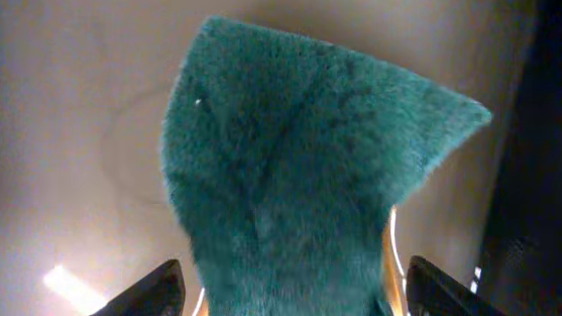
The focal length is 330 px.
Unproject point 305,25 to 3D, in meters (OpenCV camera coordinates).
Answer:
(0.007, -0.039, 0.095)

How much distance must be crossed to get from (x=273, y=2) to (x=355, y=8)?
0.024 meters

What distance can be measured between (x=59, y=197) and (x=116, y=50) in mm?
53

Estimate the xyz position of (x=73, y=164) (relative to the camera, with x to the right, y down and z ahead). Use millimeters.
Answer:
(-67, 2, 109)

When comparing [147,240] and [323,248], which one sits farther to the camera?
[147,240]

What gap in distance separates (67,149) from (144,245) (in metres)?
0.040

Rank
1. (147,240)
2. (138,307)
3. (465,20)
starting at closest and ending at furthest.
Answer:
(138,307) → (465,20) → (147,240)

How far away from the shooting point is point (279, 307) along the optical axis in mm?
85

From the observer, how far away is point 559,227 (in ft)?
0.270

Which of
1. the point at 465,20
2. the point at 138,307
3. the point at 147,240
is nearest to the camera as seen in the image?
the point at 138,307

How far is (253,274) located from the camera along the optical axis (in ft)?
0.278

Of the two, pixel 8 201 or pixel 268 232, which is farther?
pixel 8 201

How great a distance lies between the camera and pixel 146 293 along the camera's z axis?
7.4 centimetres

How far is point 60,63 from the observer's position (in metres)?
0.101

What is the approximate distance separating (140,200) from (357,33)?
0.087 m

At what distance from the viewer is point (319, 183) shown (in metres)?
0.077

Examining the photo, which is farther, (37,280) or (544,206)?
(37,280)

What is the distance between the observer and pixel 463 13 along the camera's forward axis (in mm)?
92

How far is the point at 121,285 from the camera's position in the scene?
0.119 m

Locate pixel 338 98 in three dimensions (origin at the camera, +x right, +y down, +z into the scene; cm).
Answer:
(1.3, -1.3, 7.2)

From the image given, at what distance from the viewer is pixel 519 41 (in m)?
0.093

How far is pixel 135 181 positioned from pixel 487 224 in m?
0.117
